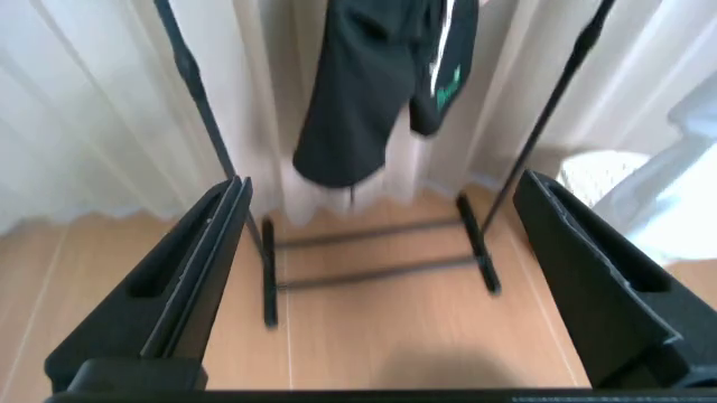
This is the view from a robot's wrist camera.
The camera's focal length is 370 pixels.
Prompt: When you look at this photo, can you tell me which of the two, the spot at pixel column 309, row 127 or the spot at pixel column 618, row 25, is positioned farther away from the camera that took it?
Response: spot at pixel column 618, row 25

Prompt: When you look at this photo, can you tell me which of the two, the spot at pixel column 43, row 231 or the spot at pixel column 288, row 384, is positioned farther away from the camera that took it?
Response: spot at pixel column 43, row 231

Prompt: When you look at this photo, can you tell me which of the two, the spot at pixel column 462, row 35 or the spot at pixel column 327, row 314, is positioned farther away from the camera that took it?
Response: spot at pixel column 327, row 314

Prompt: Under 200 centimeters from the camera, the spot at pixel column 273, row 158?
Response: yes

